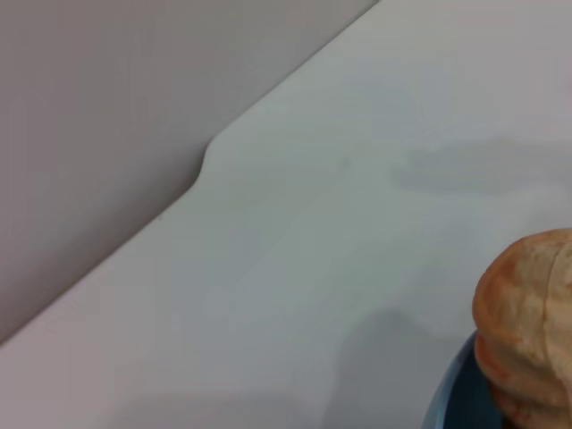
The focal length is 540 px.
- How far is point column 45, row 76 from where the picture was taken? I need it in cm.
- 28.0 centimeters
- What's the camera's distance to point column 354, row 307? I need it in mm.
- 324 millimeters
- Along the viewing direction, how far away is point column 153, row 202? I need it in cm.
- 39.9 centimeters
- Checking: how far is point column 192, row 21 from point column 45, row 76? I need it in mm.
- 106 millimeters
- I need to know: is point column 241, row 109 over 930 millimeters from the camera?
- no
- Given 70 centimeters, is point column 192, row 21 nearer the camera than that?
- yes
